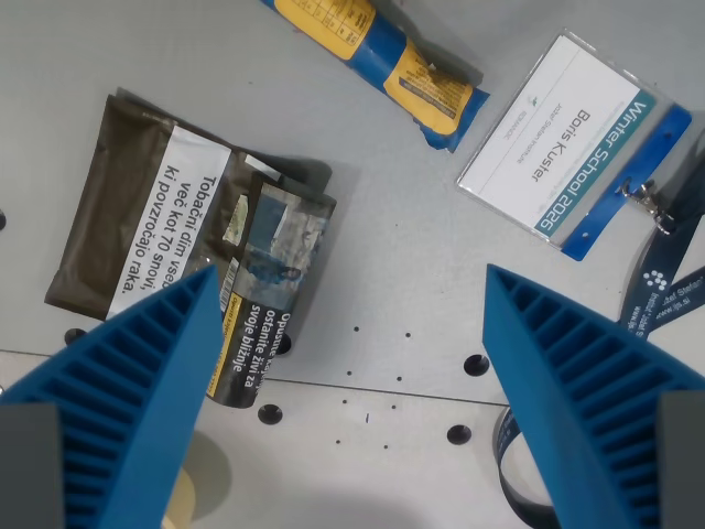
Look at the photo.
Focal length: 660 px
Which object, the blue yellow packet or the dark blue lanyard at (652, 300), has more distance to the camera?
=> dark blue lanyard
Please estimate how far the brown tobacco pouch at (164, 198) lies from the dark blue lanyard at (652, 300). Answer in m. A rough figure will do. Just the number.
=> 0.32
